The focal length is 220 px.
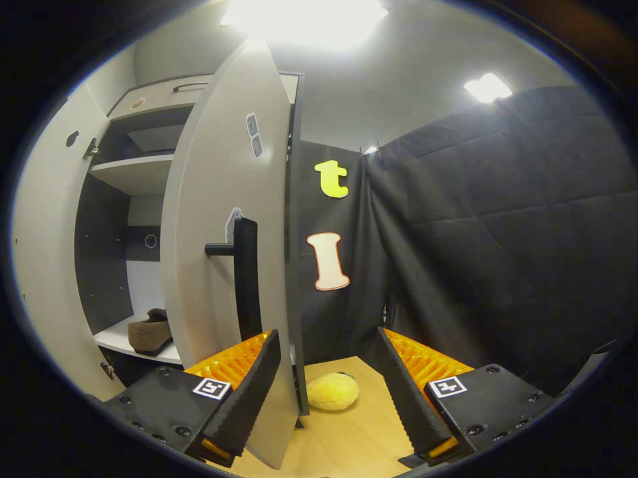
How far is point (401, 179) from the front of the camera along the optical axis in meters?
1.07

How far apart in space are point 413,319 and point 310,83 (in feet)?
6.27

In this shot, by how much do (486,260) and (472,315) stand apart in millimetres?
271

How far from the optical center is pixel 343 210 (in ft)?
3.88

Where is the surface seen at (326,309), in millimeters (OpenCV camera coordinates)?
(37, 398, 1008)

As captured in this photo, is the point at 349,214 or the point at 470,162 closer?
the point at 470,162

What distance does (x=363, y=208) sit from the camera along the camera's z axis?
1236mm

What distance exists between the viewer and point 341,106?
4.213 feet

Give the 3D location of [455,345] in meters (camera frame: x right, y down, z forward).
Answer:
(0.619, 0.550, 0.700)

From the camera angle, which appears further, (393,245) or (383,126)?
(383,126)

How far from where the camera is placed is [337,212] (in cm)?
116.1

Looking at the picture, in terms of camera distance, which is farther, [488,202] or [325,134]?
[325,134]

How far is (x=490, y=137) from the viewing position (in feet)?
1.87

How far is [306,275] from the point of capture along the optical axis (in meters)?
0.99

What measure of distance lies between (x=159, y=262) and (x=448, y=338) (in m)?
1.20

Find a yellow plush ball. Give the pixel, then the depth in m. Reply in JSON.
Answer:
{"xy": [332, 392], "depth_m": 0.470}

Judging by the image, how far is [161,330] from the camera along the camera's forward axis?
0.989ft

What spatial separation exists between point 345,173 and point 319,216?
0.39 m
